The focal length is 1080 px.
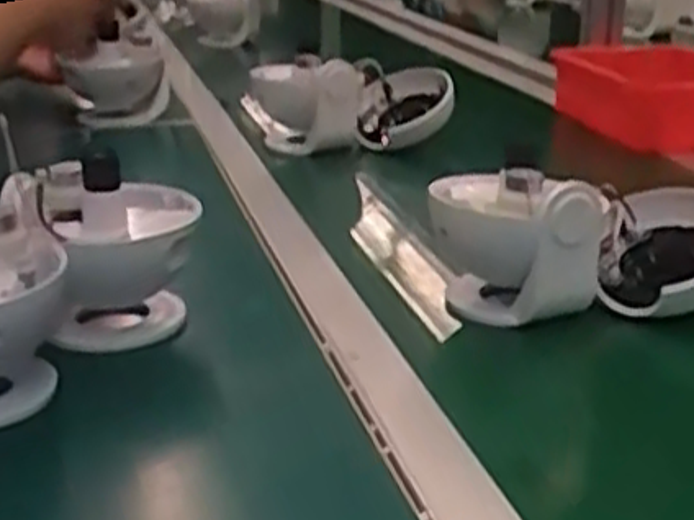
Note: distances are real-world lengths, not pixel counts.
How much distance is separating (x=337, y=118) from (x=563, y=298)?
46.1 cm

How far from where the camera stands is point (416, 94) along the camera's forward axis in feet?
3.876

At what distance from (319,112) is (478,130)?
0.786 feet

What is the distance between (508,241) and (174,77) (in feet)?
1.906

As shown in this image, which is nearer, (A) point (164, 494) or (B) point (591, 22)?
(A) point (164, 494)

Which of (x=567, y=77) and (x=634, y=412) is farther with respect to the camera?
(x=567, y=77)

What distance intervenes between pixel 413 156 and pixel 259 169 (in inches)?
13.47

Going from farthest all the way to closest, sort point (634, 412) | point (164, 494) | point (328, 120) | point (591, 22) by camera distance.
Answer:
point (591, 22), point (328, 120), point (634, 412), point (164, 494)

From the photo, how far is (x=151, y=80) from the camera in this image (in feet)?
3.927

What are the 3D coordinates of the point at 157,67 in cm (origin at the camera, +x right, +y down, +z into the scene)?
(-20.5, -20.9, 118.3)

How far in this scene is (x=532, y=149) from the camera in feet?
4.306

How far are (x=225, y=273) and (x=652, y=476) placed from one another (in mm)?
359

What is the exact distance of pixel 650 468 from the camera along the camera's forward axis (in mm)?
805

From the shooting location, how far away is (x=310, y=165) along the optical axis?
3.581 ft

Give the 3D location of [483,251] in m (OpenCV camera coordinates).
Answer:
(0.093, -0.006, 0.738)

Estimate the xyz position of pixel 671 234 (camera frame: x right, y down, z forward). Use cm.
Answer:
(23.2, -1.8, 76.6)

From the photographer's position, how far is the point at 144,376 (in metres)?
0.648

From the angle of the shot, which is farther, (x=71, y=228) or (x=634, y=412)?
(x=634, y=412)

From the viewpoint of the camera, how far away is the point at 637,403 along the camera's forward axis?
78.1cm

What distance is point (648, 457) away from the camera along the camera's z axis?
0.803m

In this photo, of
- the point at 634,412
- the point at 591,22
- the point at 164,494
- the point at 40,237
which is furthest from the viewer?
the point at 591,22

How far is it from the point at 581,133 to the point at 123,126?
518 mm

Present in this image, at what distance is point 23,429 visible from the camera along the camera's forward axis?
1.960 feet
